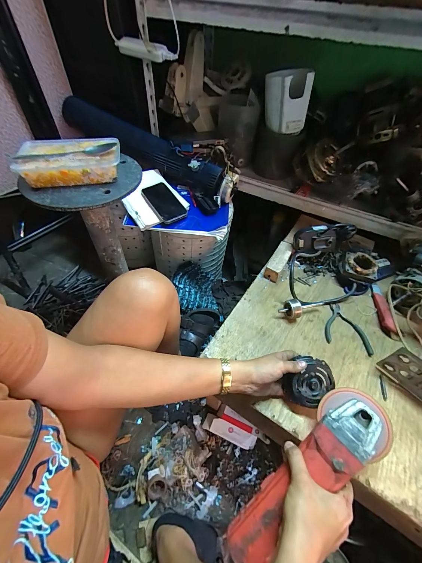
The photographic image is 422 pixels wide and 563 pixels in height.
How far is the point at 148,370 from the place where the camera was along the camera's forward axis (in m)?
0.345

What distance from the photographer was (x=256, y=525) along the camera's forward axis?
0.986ft

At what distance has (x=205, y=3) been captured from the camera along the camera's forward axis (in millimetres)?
497

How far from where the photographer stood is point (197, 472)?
0.591 metres

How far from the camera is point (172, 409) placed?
698mm

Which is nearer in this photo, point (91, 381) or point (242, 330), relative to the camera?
point (91, 381)

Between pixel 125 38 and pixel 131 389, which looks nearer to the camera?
pixel 131 389

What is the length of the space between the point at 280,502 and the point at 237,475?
15.27 inches

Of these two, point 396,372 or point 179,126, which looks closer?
point 396,372

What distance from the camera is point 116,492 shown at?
1.908 ft

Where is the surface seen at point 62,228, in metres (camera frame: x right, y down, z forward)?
(-0.659, -0.235, 1.048)

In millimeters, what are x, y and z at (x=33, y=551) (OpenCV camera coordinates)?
(-148, 226, 197)

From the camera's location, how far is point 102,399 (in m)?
0.325

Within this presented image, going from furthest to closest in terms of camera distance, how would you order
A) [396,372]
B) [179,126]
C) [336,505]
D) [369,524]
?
[179,126]
[369,524]
[396,372]
[336,505]

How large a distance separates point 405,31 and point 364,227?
1.361 ft

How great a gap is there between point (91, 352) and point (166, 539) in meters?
0.433

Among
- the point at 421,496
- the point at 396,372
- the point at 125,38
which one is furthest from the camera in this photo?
the point at 125,38

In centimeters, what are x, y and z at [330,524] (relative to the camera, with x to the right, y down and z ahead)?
(13.5, 27.4, 26.6)

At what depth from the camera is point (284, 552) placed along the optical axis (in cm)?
24.4

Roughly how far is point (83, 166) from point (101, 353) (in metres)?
0.312

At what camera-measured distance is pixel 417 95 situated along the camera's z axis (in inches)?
27.17

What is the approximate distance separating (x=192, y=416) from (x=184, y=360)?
0.408 m

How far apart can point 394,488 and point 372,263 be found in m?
0.450
